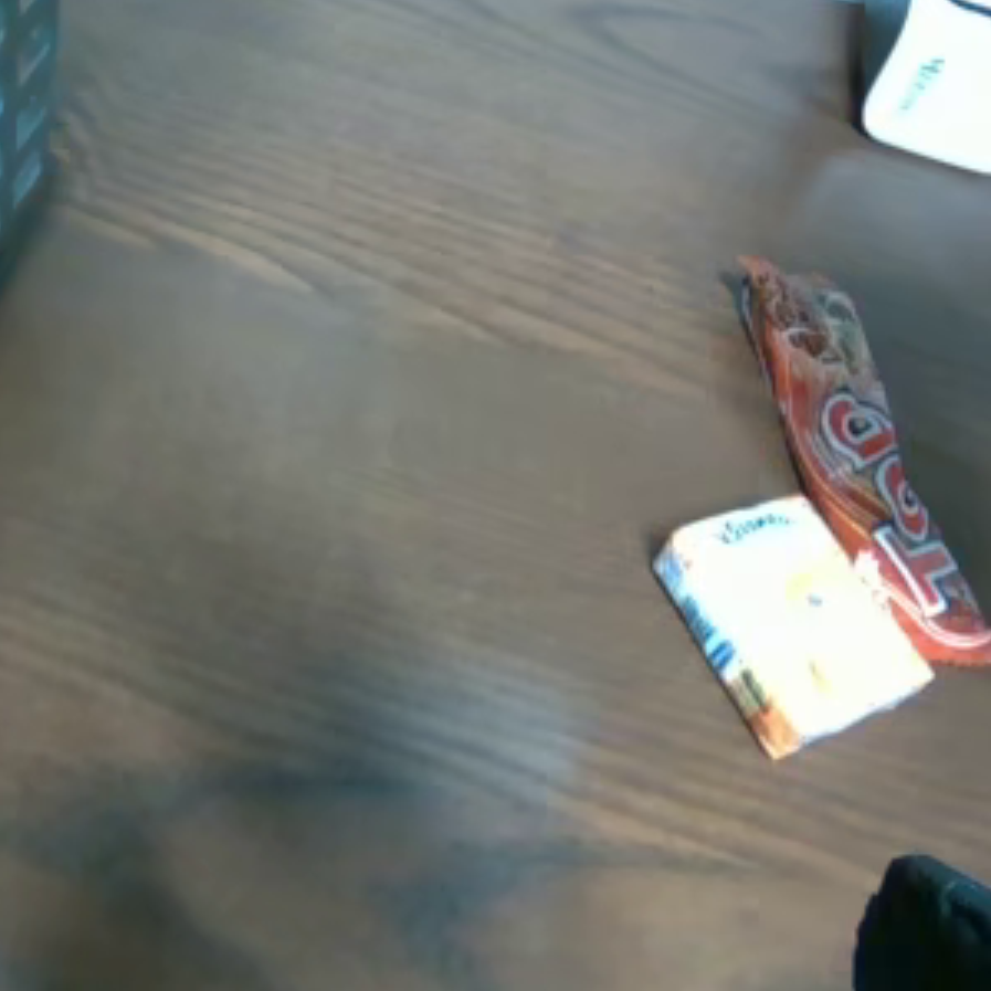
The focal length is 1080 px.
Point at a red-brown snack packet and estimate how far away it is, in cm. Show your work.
Position in the image: (793, 306)
Edges: (808, 486), (896, 448)
Size in the image = sqrt((896 - 808)**2 + (486 - 448)**2) = 96 px
Real size ~ 3.5 cm
Distance from the camera = focal length * real size / size in the image = 1080 * 3.5 / 96 = 39.4 cm
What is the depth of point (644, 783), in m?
0.32
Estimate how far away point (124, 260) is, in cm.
39.1
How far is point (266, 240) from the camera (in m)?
0.41
